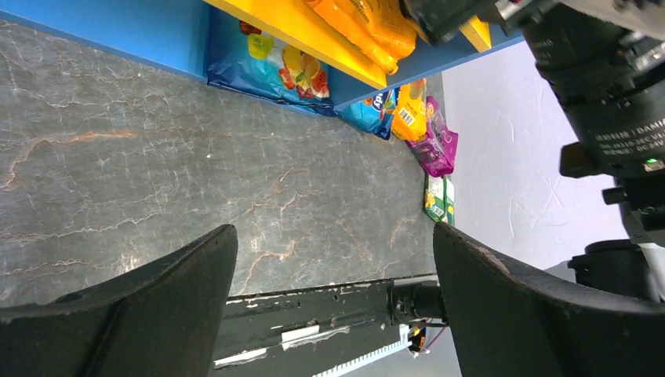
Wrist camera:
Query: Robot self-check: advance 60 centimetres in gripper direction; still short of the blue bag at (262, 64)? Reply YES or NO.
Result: NO.
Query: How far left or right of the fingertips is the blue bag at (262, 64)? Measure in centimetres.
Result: 8.9 centimetres to the left.
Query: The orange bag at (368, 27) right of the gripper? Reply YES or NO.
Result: YES.
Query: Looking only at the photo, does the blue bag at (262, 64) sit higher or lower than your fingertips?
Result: Higher.
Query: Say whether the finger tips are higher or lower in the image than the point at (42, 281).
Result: Higher.
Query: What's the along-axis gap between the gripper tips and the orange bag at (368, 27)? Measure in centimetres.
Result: Approx. 26.2 centimetres.
